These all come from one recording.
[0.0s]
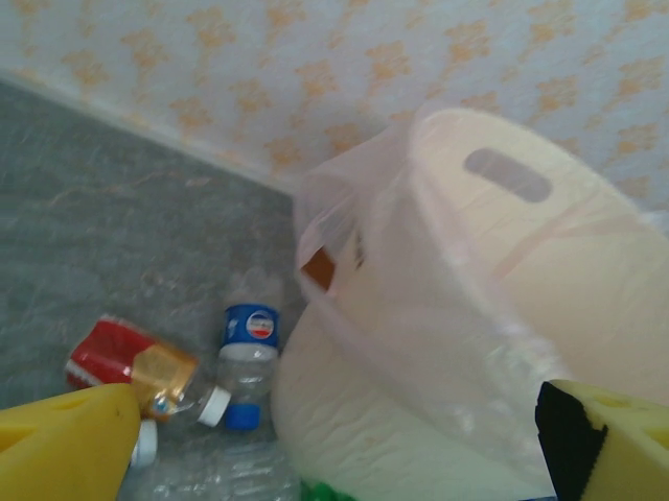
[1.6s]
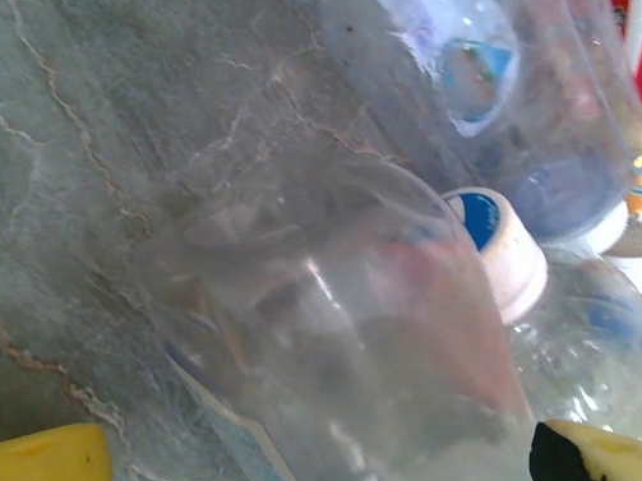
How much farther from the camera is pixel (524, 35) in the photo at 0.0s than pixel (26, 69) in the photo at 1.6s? 389 mm
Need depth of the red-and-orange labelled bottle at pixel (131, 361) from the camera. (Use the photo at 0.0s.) 331 mm
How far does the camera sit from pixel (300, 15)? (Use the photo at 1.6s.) 125 mm
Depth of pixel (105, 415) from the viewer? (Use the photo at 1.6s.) 102 mm
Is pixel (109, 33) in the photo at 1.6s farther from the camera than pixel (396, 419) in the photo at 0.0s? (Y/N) N
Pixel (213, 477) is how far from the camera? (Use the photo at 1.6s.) 119 mm
